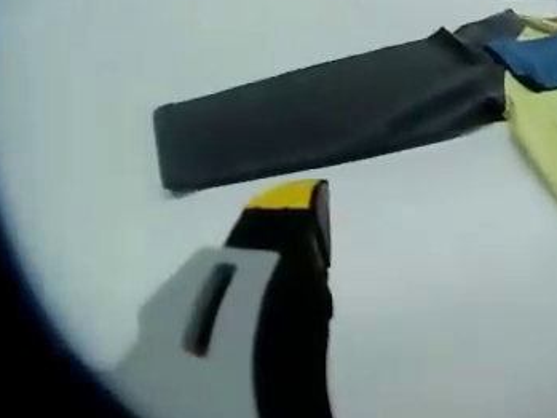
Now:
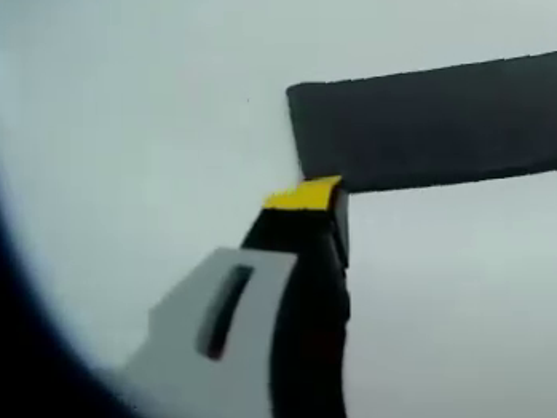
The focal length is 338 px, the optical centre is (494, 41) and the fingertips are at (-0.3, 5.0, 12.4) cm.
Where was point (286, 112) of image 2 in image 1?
[152, 133]
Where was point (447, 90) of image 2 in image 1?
[294, 91]
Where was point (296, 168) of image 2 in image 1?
[159, 181]
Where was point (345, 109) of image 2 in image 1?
[204, 120]
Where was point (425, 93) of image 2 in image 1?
[275, 96]
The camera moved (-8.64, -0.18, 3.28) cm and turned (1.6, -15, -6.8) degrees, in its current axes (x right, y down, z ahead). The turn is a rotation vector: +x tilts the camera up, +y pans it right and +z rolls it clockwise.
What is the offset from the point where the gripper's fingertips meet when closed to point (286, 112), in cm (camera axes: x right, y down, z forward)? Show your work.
Match in image 1: (152, 133)
Lens distortion: too large to triangulate
Depth by eye: about 18.9 cm
Right of the camera: about -13.8 cm
Down from the camera: about 4.7 cm
Offset = (right, down, depth) - fingertips = (-13.8, 4.7, 18.9) - (-0.3, 5.0, 12.4) = (-13.5, -0.3, 6.5) cm
Would the fingertips close on that exact spot? no
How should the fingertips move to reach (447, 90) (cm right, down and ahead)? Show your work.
Match in image 1: (294, 91)
Lens distortion: too large to triangulate
Depth by eye: about 24.9 cm
Right of the camera = (x - centre x) * depth / focal length = (447 - 494) * 24.9 / 338 = -3.5 cm
Down from the camera = (y - centre y) * depth / focal length = (90 - 41) * 24.9 / 338 = 3.6 cm
Offset = (right, down, depth) - fingertips = (-3.5, 3.6, 24.9) - (-0.3, 5.0, 12.4) = (-3.2, -1.4, 12.5) cm
Would the fingertips close on that exact spot? no
